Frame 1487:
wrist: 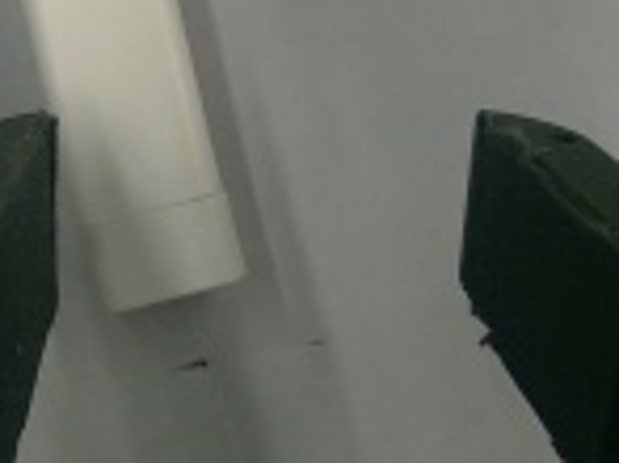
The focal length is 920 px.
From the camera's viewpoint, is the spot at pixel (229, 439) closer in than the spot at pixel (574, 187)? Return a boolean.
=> False
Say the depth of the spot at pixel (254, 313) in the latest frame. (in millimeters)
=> Depth: 137 mm.
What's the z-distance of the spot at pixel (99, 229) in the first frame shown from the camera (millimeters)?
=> Maybe 127 mm.
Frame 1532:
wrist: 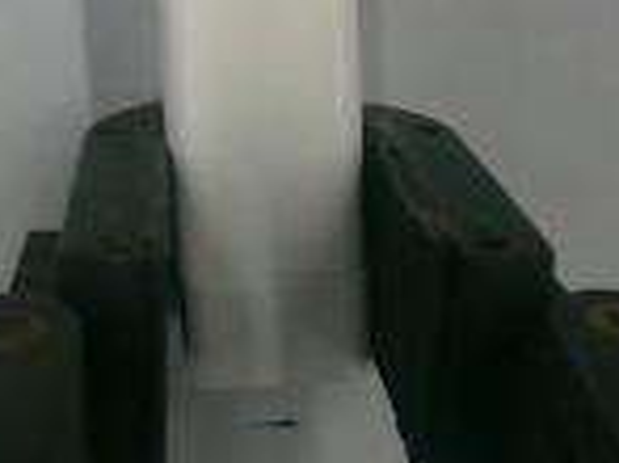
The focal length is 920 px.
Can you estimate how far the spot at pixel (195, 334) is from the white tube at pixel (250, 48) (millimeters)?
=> About 28 mm apart.
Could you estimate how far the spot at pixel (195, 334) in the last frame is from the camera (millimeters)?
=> Maybe 90 mm.
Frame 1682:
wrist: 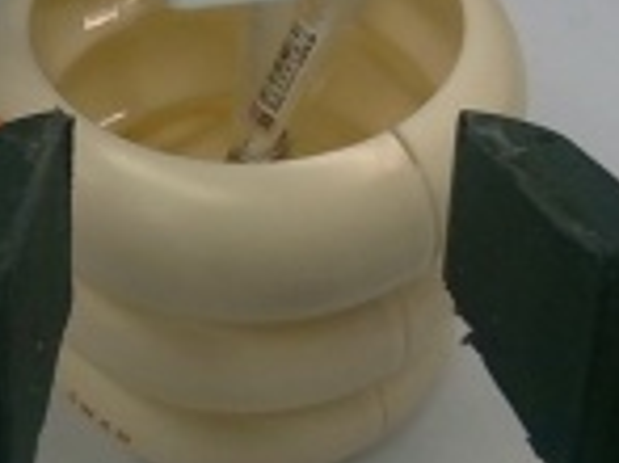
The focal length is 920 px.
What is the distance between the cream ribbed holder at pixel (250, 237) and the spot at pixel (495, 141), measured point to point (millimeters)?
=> About 46 mm.
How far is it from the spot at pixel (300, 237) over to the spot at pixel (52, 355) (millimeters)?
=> approx 53 mm
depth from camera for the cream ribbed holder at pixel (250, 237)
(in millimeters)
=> Roughly 134 mm from the viewpoint.
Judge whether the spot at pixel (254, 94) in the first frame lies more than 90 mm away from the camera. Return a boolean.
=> True
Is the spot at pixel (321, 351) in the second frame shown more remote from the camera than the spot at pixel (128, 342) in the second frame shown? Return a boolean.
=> True
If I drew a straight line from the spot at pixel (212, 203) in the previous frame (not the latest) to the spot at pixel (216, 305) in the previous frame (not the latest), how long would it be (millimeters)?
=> 10 mm
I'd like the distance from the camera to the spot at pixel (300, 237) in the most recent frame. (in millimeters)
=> It's about 136 mm away.
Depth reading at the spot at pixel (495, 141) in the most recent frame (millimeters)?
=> The depth is 98 mm.
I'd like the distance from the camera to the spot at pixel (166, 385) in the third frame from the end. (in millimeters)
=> 135 mm from the camera.
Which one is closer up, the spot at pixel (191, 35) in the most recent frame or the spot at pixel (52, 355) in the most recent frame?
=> The spot at pixel (52, 355) in the most recent frame, I think.
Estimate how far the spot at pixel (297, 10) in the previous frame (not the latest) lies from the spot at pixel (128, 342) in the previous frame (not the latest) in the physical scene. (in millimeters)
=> Just about 34 mm.
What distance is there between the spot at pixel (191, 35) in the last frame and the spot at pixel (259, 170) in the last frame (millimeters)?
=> Straight line: 85 mm.
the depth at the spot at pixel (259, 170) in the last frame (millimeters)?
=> It's 135 mm away.
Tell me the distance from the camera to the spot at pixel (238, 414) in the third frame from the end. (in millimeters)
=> Its depth is about 138 mm.
